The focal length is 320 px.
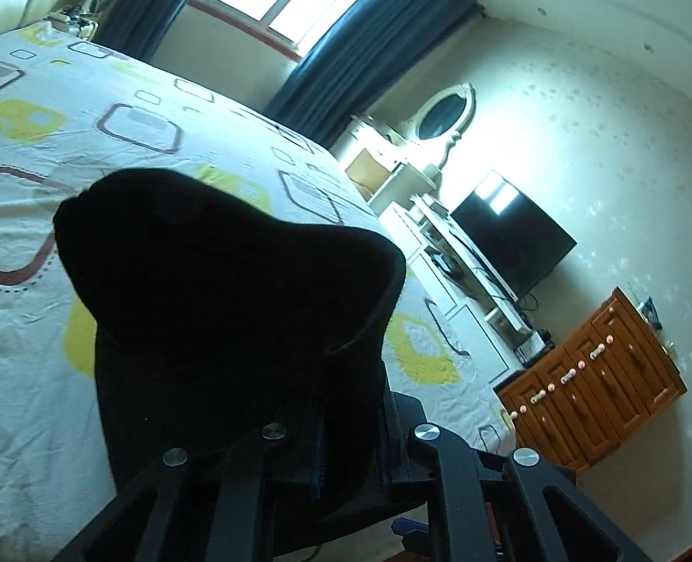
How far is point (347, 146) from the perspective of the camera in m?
3.02

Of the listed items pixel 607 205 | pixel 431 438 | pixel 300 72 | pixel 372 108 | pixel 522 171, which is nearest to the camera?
pixel 431 438

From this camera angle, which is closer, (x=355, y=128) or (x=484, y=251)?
(x=484, y=251)

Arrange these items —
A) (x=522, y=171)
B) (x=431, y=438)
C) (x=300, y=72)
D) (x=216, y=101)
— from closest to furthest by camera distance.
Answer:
(x=431, y=438) < (x=216, y=101) < (x=522, y=171) < (x=300, y=72)

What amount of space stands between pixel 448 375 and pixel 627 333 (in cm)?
112.0

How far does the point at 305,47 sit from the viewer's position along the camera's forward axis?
2.58 meters

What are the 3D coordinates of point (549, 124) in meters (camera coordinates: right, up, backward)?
(1.591, 1.246, -1.951)

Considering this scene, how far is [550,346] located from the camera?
1570 millimetres

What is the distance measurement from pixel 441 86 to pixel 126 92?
121.29 inches

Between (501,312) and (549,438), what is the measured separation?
2.480 ft

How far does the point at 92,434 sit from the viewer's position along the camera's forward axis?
195 mm

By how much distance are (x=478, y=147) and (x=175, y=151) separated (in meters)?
2.47

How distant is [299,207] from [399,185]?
1775 mm

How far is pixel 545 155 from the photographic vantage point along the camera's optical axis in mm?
1953

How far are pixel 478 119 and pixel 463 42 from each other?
1306 mm

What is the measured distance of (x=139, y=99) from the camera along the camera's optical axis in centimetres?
71.7

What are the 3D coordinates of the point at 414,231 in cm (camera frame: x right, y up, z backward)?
(47.5, 34.7, -219.9)

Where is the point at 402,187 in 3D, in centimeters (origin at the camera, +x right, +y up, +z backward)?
(45.6, 75.6, -250.2)

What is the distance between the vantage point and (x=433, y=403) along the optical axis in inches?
23.78

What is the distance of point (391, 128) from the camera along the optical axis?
10.243 ft

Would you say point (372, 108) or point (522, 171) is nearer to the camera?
point (522, 171)

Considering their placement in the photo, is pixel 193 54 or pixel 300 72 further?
pixel 300 72

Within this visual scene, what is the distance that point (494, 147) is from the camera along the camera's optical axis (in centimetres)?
229.9
